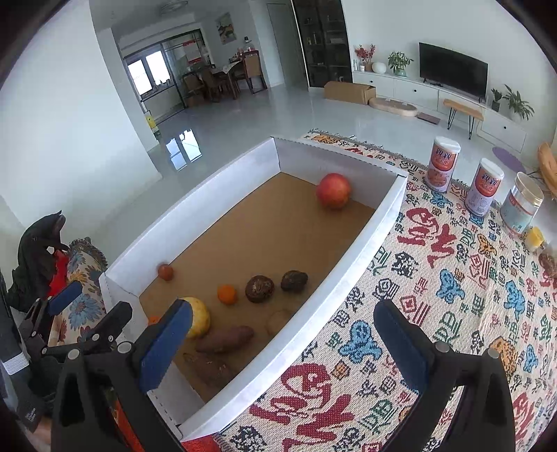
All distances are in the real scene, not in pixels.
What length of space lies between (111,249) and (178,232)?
149.3 centimetres

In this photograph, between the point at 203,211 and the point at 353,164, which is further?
the point at 203,211

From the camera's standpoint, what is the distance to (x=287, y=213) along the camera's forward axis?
41.9 cm

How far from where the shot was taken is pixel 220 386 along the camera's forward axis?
23.3cm

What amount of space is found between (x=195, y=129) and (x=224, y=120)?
468 mm

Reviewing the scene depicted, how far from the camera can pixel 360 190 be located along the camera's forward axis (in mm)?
380

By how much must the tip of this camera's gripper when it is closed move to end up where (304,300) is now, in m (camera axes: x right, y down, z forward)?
(0.033, 0.053, 0.173)

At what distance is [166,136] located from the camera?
2.785 metres

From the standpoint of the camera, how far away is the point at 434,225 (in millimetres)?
341

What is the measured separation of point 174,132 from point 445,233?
3553 mm

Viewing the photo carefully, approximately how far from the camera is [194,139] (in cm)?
228.5

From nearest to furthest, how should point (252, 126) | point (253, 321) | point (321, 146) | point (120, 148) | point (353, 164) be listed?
point (253, 321) → point (353, 164) → point (321, 146) → point (120, 148) → point (252, 126)

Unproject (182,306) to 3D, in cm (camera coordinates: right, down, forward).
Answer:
(-4.9, 3.4, 9.6)

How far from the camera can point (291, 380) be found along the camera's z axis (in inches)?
9.44

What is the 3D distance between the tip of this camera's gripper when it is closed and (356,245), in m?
0.141

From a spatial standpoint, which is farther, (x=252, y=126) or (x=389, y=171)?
(x=252, y=126)

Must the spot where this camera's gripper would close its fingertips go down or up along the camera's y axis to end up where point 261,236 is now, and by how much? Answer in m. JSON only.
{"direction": "up", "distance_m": 0.042}

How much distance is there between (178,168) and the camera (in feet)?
6.141

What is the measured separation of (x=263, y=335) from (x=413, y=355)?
247 mm

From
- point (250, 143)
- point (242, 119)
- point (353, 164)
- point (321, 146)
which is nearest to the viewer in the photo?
point (353, 164)

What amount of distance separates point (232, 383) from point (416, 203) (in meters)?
0.447

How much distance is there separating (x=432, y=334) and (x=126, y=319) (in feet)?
1.196

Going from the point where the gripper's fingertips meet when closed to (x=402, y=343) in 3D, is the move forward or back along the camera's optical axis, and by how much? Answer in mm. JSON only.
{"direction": "back", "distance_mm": 56}

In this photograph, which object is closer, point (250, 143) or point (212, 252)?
point (212, 252)

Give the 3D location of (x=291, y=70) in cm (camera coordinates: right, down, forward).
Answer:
(20.6, -334.6, 326.2)

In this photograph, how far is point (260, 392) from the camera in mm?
219

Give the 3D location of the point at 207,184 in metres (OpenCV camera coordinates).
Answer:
(-0.140, -0.104, 0.379)
